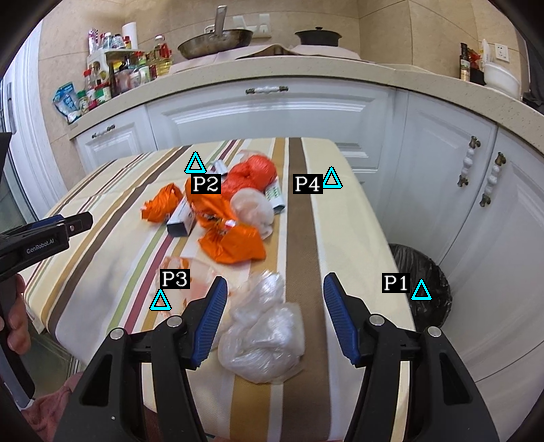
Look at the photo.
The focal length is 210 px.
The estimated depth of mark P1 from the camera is 43.8 cm.
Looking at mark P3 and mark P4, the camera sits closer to mark P3.
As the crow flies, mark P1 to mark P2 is 63.0 cm.
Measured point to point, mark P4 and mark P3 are 27.7 cm apart.
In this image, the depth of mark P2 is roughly 39.2 cm.
